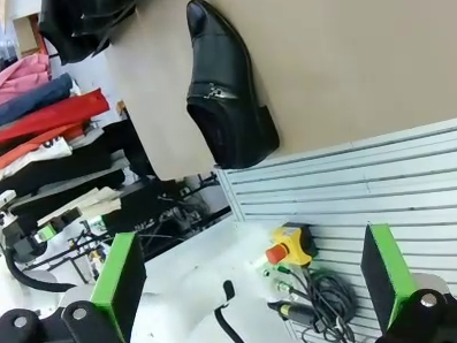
Query: Determine whether the shoe @ (240,132) is narrower than 4cm. Return a boolean.
Result: false
Query: Please, the length of the shoe @ (240,132)? A rough figure will do.
Result: It comes to about 27cm.
Query: Estimate, in the real 3D scene, the distance from the red button @ (277,253) to the shoe @ (240,132). A rough figure will do.
Result: ~39cm
